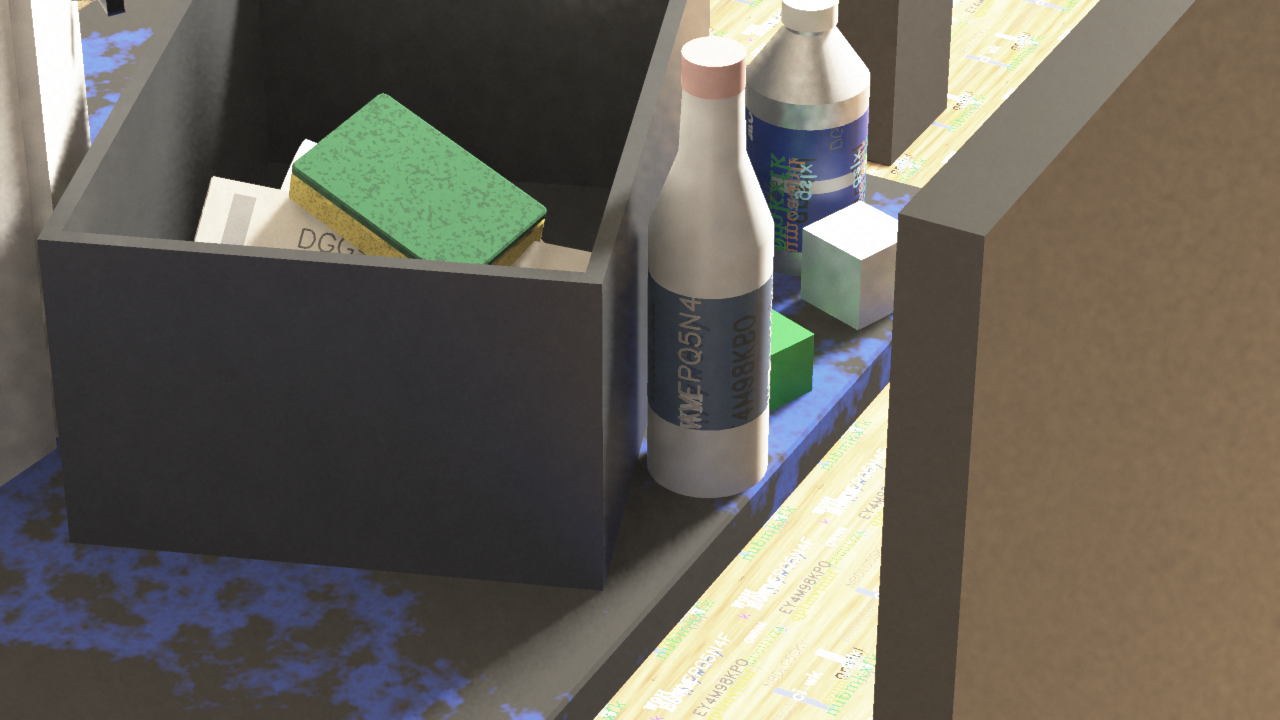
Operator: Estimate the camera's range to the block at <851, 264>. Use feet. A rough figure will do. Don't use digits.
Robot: six feet
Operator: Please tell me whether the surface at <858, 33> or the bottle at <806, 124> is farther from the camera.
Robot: the surface at <858, 33>
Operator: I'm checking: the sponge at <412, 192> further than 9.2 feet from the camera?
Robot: no
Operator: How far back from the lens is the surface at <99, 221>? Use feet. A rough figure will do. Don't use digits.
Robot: five feet
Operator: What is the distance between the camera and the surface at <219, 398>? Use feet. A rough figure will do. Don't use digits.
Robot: five feet
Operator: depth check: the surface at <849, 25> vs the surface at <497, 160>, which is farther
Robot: the surface at <849, 25>
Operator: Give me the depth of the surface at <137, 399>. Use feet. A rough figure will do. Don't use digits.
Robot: five feet
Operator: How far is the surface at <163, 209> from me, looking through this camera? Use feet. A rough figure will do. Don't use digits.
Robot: six feet
